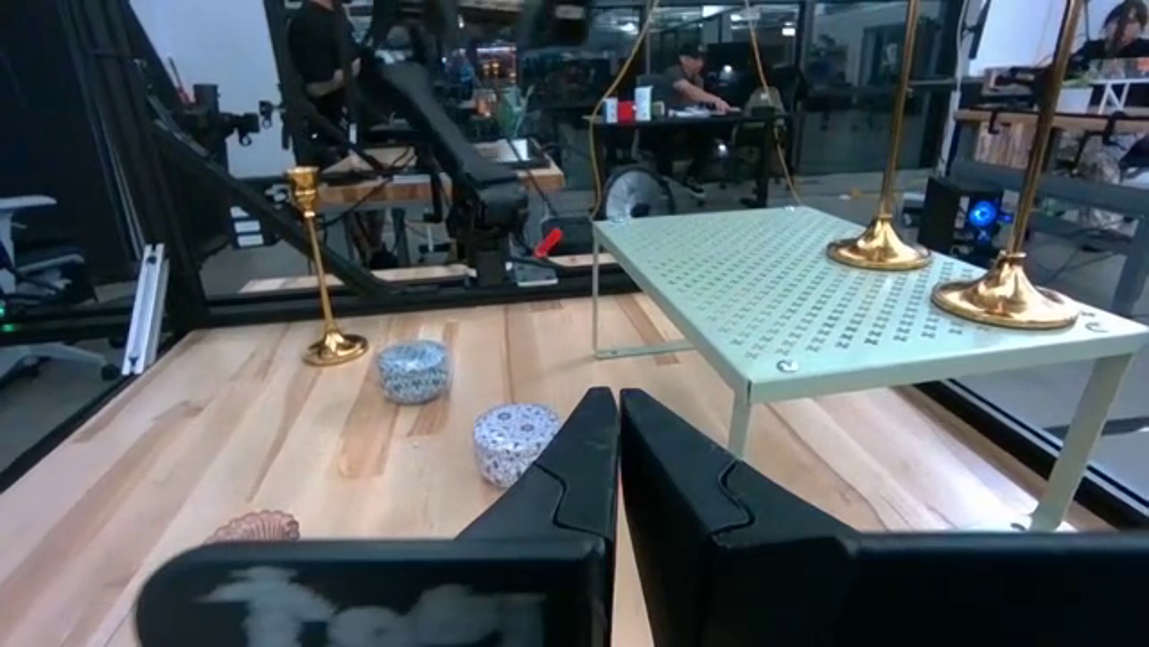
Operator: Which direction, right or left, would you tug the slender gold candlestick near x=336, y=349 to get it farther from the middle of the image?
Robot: left
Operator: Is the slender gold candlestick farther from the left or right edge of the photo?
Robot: right
